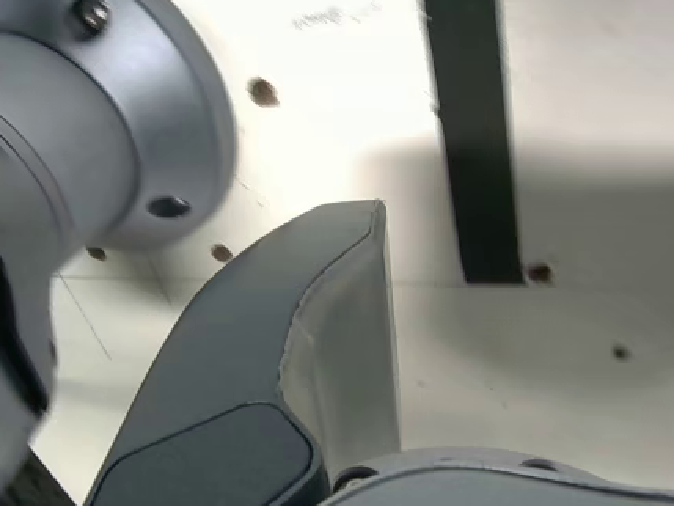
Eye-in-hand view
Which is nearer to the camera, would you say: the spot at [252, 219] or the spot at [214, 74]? The spot at [214, 74].
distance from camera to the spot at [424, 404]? 0.251 meters.
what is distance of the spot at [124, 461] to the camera 0.072 meters.
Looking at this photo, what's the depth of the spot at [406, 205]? 0.196 meters.
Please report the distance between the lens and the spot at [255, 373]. 0.079 meters.
